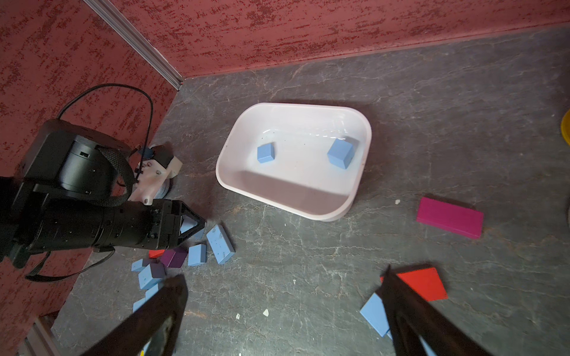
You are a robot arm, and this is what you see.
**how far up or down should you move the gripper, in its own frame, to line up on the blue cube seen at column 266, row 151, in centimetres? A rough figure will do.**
5 centimetres down

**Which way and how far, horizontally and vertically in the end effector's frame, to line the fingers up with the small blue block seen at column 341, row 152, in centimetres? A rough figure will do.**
9 centimetres right; 2 centimetres down

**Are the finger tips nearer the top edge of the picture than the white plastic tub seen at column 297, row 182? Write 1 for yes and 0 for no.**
0

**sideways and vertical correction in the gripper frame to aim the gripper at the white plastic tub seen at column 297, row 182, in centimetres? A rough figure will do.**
3 centimetres right; 8 centimetres down

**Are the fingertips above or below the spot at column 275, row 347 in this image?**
above

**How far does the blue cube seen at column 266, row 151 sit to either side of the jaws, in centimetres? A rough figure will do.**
3 centimetres left

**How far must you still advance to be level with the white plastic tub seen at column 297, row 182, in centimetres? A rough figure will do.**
25 centimetres

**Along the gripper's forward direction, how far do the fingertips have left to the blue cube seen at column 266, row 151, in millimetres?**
303 millimetres

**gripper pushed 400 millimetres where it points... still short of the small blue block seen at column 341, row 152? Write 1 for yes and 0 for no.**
0

